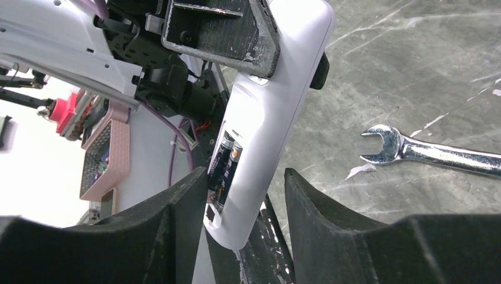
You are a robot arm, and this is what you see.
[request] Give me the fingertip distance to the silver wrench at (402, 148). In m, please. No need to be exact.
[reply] 0.19 m.
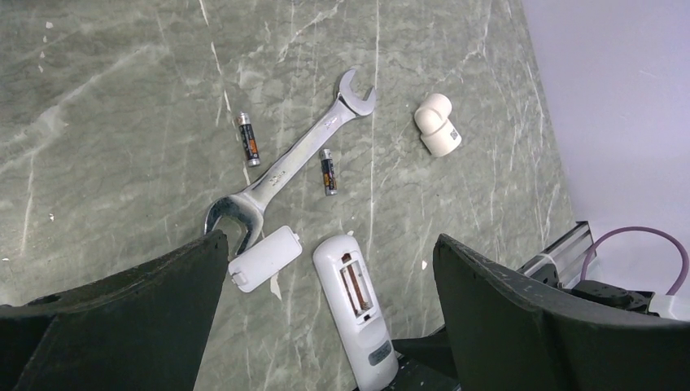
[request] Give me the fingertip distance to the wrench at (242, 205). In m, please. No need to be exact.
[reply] 0.14 m.
